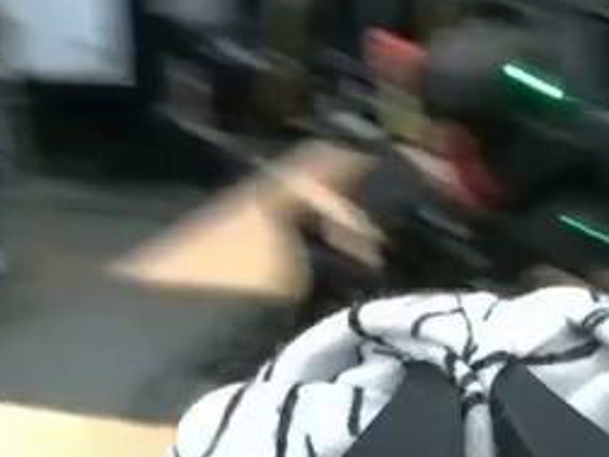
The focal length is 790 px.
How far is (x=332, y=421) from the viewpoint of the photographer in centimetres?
11.3

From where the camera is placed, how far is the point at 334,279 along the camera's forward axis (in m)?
0.393

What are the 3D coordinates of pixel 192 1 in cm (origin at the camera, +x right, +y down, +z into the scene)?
(-57.8, -120.2, 430.9)

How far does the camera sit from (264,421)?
0.396 ft

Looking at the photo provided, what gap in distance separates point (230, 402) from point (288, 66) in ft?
13.864

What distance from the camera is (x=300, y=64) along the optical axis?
4.246m

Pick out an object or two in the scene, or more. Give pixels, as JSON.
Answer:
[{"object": "patterned cloth", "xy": [465, 342]}]

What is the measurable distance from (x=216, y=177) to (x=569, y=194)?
4216 millimetres

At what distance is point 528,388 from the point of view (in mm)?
92

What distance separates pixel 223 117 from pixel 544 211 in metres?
4.104

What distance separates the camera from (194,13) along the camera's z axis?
4.317 m

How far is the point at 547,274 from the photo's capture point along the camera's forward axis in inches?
14.85

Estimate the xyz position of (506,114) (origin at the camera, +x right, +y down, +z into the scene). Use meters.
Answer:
(0.095, -0.053, 0.361)

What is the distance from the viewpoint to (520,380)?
0.310ft

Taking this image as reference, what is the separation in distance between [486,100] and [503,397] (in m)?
0.293
